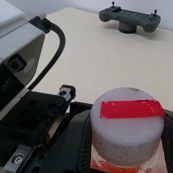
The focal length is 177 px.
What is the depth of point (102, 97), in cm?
9.9
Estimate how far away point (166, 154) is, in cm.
8.3
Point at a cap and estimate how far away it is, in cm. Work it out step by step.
Position in the image: (127, 119)
Edges: (127, 87), (127, 166)
Size in pixels = 166 - 87 = 79 px
Actual size: about 4.3 cm
Depth = focal length * actual size / size in pixels = 177 * 4.3 / 79 = 9.6 cm
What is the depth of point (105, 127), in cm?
8.5
